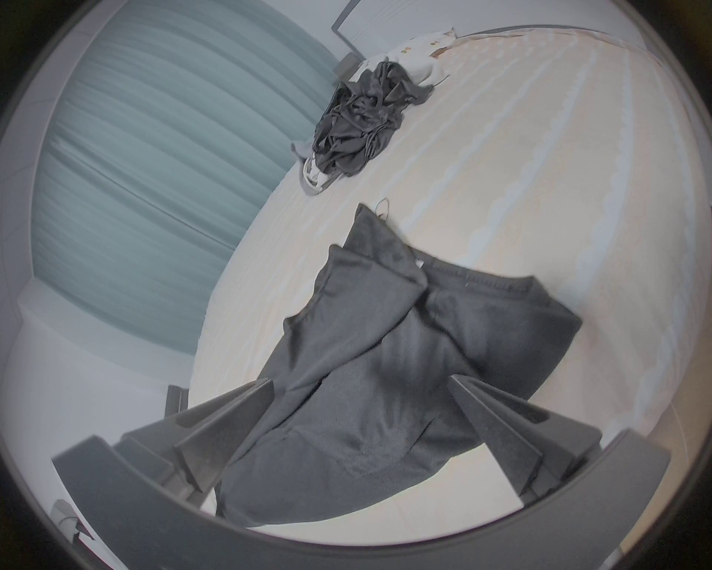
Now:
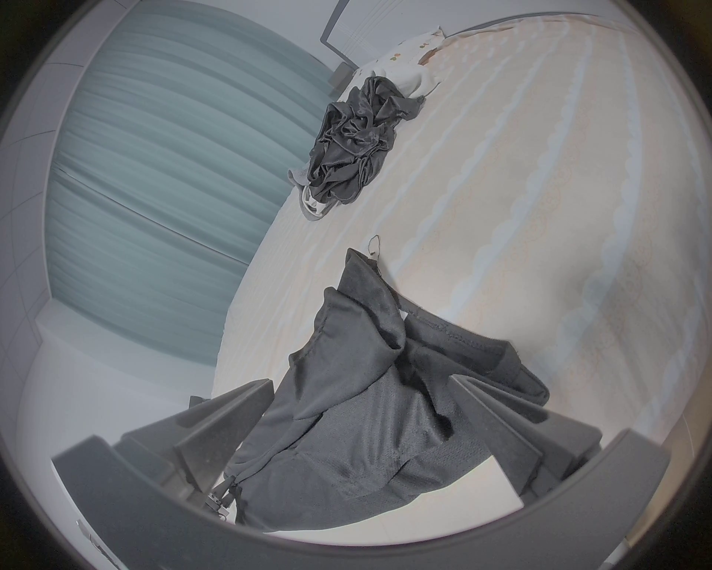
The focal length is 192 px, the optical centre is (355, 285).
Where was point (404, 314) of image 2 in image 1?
[420, 263]
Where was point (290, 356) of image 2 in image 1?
[285, 321]
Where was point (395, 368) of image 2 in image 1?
[416, 310]
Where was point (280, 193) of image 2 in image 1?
[273, 179]
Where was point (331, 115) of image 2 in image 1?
[341, 92]
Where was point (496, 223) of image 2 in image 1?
[508, 182]
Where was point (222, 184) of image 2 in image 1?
[215, 165]
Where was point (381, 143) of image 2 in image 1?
[389, 121]
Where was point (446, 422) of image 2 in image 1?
[478, 365]
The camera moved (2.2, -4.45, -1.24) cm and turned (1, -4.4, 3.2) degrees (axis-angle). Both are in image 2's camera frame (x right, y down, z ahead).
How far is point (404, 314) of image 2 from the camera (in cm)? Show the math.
Match in image 1: (420, 263)
Lens distortion: small
With the camera's turn undone = (420, 263) rotated by (-1, 4.4, -3.2) degrees = (435, 262)
Shift in y = 262 - 314 = -52 px
Pixels from centre = 262 - 285 = -23 px
Depth = (focal length × move down - pixels from centre × move ahead) / shift = (192 × (-4.45) - (-23) × (-1.24)) / (-52) = (-854.4 - 28.52) / (-52) = -882.92 / (-52) = 17.0 cm
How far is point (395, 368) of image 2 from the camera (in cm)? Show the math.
Match in image 1: (416, 310)
Lens distortion: small
With the camera's turn undone = (416, 310) rotated by (-1, 4.4, -3.2) degrees = (434, 310)
Shift in y = 310 - 368 = -58 px
Pixels from centre = 310 - 285 = 25 px
Depth = (focal length × move down - pixels from centre × move ahead) / shift = (192 × (-4.45) - 25 × (-1.24)) / (-58) = (-854.4 - (-31)) / (-58) = -823.4 / (-58) = 14.2 cm
